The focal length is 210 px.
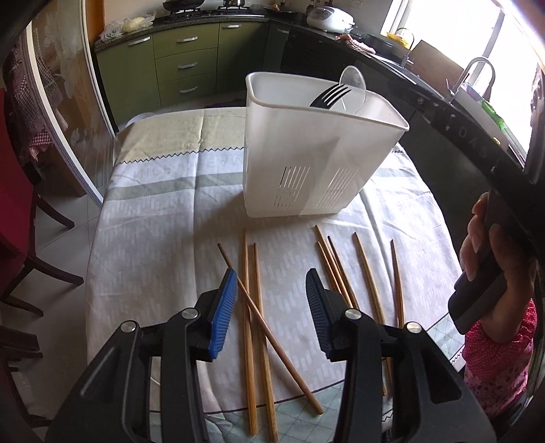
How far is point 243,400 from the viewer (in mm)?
156

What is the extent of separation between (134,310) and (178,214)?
0.426 ft

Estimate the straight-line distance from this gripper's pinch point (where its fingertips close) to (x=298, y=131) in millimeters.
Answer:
105

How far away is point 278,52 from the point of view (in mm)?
1166

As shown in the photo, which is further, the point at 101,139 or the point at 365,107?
the point at 101,139

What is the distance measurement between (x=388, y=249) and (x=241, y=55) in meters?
1.717

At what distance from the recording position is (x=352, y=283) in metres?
0.237

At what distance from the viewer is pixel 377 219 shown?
289mm

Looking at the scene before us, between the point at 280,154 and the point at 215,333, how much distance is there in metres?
0.137

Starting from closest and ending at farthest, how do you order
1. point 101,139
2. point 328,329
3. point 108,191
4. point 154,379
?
point 328,329 → point 154,379 → point 108,191 → point 101,139

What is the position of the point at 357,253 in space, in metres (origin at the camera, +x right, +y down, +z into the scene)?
(0.114, 0.039, 0.258)

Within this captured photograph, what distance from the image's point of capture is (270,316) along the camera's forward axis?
20.7 centimetres

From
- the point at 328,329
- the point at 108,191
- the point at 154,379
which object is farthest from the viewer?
the point at 108,191

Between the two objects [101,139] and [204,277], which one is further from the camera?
[101,139]

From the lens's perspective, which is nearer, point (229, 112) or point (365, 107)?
point (365, 107)

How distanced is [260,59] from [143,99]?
99.1 centimetres

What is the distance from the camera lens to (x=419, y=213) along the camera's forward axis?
0.316 meters

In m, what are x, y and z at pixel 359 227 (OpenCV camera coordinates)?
(0.125, 0.006, 0.277)

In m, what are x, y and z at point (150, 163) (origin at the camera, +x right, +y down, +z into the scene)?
(-0.187, -0.093, 0.279)

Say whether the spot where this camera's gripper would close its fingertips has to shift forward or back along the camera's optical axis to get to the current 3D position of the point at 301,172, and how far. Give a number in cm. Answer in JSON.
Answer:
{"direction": "forward", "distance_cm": 5.8}

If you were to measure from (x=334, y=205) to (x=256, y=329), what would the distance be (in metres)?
0.174

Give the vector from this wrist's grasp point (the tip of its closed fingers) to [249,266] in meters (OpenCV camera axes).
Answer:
(-0.023, 0.013, 0.099)

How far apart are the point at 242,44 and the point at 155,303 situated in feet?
5.713

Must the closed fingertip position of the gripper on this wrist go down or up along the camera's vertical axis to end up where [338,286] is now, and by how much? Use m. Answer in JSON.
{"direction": "down", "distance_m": 0.038}

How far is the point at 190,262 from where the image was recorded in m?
0.220

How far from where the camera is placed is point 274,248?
0.244 meters

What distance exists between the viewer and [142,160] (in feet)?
0.915
